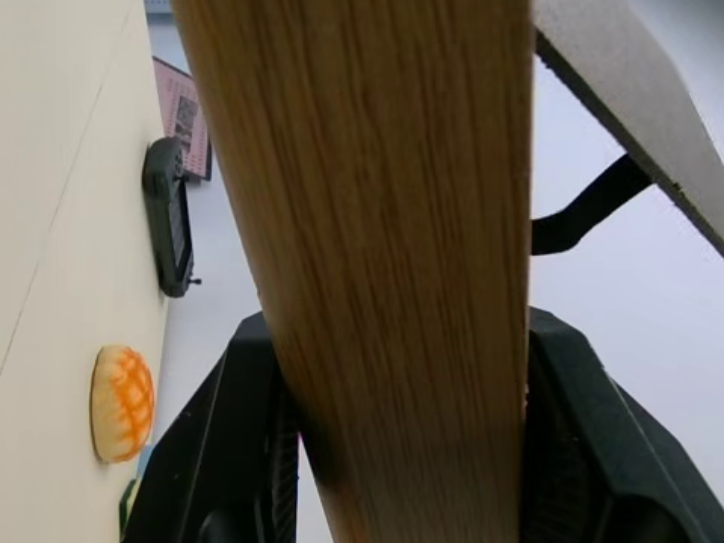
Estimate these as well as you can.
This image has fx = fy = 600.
Input: Looking at this photo, what's the depth of point (139, 183)?
Output: About 0.618 m from the camera.
Input: Tell me how far it is between point (250, 384) and point (532, 515).
Output: About 0.039 m, straight-line.
Input: Depth to point (634, 448), please.
Output: It's 0.061 m away.
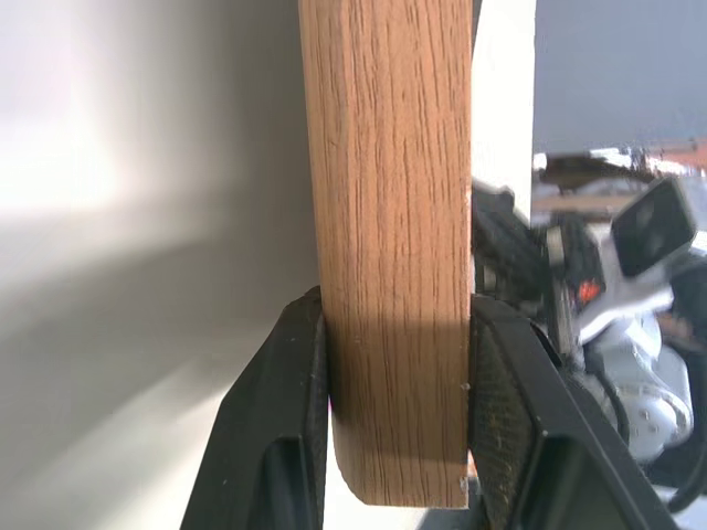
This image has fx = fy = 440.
Input: Looking at this photo, what's the depth of point (97, 508)?
Output: About 0.094 m from the camera.
Input: Tell me how far it is between point (97, 508) and point (363, 382).
Output: About 0.068 m, straight-line.
Input: Depth to point (600, 301), please.
Output: It's 0.216 m away.
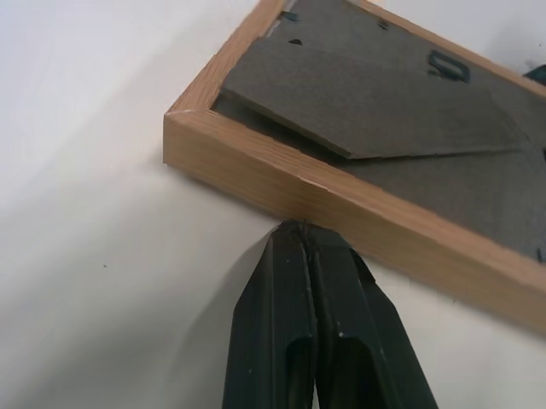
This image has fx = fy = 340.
Input: Looking at this photo, what's the depth of point (392, 161)?
Output: About 0.102 m from the camera.
Input: Tell me how far it is between point (399, 158) and point (514, 227).
Output: About 0.044 m, straight-line.
Input: Depth to point (322, 300), please.
Output: It's 0.060 m away.
